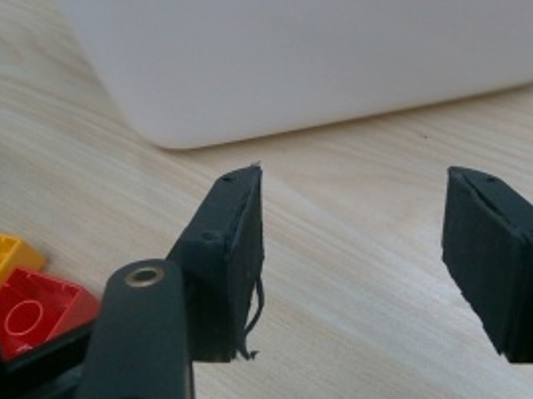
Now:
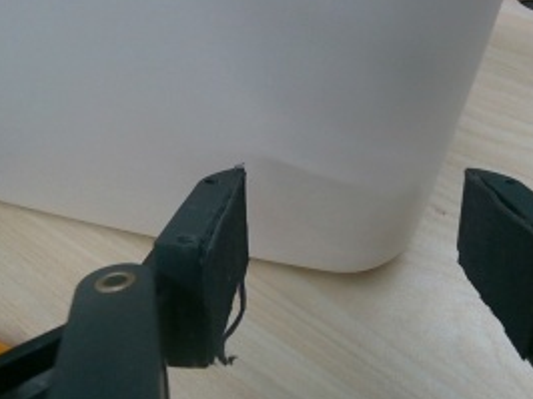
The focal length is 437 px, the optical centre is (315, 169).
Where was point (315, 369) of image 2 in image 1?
[311, 264]
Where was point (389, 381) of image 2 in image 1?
[378, 271]
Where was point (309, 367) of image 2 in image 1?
[306, 263]
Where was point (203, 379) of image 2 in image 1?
hidden
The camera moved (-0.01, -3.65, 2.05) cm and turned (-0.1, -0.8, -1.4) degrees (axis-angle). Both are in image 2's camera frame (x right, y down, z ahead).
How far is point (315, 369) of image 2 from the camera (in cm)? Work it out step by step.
In image 1: (311, 264)
Lens distortion: small
Corrected for the turn = (311, 264) rotated by (0.1, 0.8, 1.4) degrees = (315, 263)
Parallax in y = 263 − 369 = -106 px
Pixels from centre = 263 − 169 = 94 px
Depth = (focal length × move down − pixels from centre × move ahead) ÷ parallax = (437 × (-3.65) − 94 × 2.05) ÷ (-106) = (-1595.05 − 192.7) ÷ (-106) = -1787.75 ÷ (-106) = 16.9 cm
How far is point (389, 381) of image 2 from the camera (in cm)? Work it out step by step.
In image 1: (378, 271)
Lens distortion: small
Corrected for the turn = (378, 271) rotated by (0.1, 0.8, 1.4) degrees = (382, 272)
Parallax in y = 272 − 381 = -109 px
Pixels from centre = 272 − 169 = 103 px
Depth = (focal length × move down − pixels from centre × move ahead) ÷ parallax = (437 × (-3.65) − 103 × 2.05) ÷ (-109) = (-1595.05 − 211.15) ÷ (-109) = -1806.2 ÷ (-109) = 16.6 cm
